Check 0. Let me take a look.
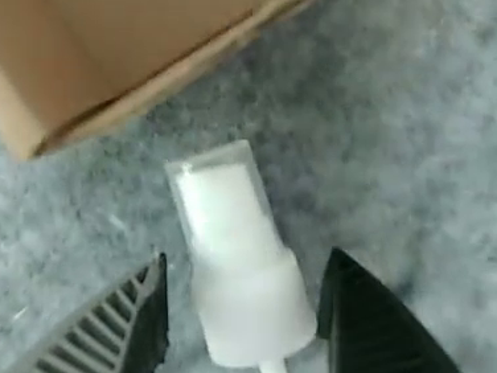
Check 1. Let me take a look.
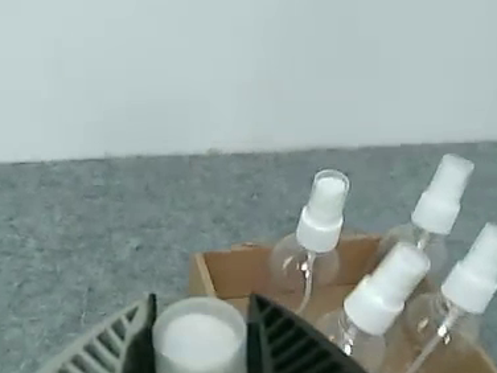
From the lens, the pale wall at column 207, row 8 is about 47.4 cm away.
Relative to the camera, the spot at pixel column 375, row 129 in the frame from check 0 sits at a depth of 12.3 cm.
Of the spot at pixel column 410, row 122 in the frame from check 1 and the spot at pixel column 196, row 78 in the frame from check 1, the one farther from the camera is the spot at pixel column 410, row 122 in the frame from check 1.
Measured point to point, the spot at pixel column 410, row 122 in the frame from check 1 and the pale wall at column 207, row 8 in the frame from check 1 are 24.9 cm apart.
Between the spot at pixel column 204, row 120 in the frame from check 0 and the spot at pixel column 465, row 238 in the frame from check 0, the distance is 6.0 cm.
